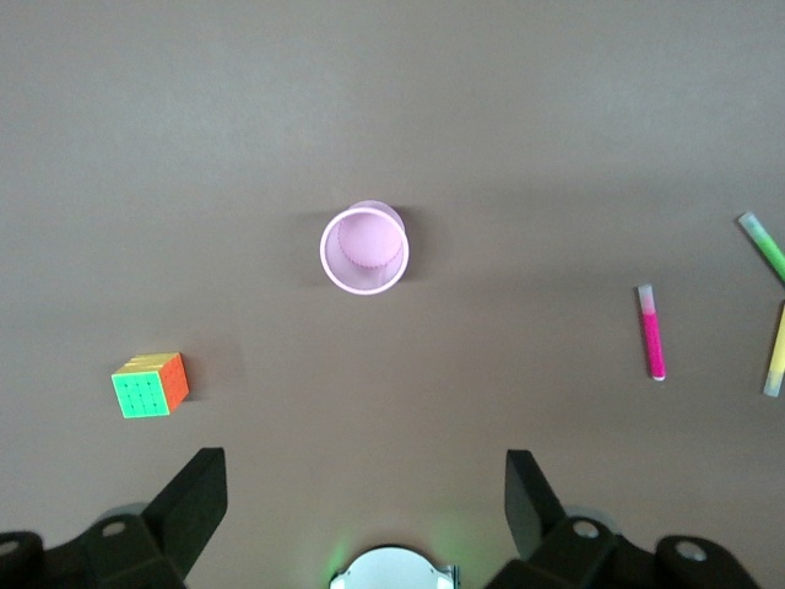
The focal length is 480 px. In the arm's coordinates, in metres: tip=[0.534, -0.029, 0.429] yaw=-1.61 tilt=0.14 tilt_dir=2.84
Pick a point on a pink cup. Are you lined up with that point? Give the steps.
Pink cup: pixel (363, 248)
Where the gripper would land: (400, 270)
Offset right in the picture: about -0.044 m
Offset up in the picture: about 0.029 m
Picture right, in the arm's axes = (cos(yaw), sin(yaw)) = (cos(-1.61), sin(-1.61)) = (-0.039, -0.999)
Picture up, in the arm's axes = (-sin(yaw), cos(yaw)) = (0.999, -0.039)
Move = offset right * picture right + offset up * picture up = -0.044 * (-0.039, -0.999) + 0.029 * (0.999, -0.039) = (0.031, 0.043) m
Target = tip + move = (0.534, -0.029) + (0.031, 0.043) = (0.565, 0.014) m
Length of the move = sqrt(0.031^2 + 0.043^2) = 0.053 m
Lined up (within 0.02 m)? 0.053 >= 0.02, so no
